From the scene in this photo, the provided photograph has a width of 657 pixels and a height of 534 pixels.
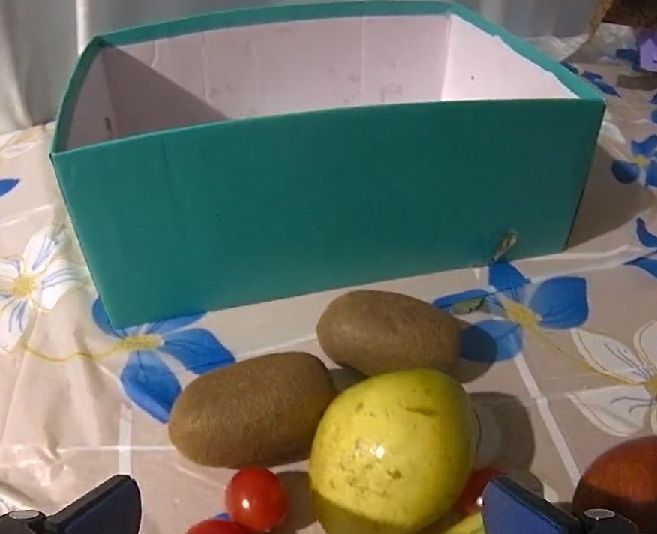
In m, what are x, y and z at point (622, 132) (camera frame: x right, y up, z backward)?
(0.291, 0.143, -0.497)

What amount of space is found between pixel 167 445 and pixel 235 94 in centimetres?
29.5

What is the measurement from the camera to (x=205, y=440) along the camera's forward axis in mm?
208

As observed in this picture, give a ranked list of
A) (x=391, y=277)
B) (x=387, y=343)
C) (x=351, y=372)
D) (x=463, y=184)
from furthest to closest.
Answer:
(x=391, y=277) > (x=463, y=184) > (x=351, y=372) > (x=387, y=343)

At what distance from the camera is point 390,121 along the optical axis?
251 millimetres

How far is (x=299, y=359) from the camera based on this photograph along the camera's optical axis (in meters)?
0.231

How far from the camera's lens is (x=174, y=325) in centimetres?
29.3

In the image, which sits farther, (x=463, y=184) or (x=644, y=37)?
(x=644, y=37)

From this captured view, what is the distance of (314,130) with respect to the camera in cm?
24.5

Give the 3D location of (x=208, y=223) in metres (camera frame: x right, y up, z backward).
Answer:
(-0.057, 0.021, -0.263)

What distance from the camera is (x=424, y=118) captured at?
25.5cm

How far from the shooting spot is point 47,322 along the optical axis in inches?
11.56

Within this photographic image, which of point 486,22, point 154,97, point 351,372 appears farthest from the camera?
point 154,97

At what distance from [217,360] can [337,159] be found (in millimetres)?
115

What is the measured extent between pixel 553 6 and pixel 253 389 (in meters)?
0.667

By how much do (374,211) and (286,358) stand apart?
0.311 feet

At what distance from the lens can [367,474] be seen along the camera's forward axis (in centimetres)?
17.8

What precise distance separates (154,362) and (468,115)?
198 mm

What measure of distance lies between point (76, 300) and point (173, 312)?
6.5 cm

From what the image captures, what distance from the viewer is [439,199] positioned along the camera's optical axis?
0.952 ft

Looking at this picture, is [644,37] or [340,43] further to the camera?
[644,37]

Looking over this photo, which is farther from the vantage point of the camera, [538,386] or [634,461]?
[538,386]

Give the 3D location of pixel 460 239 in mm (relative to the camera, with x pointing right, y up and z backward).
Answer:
(74, 16, -313)
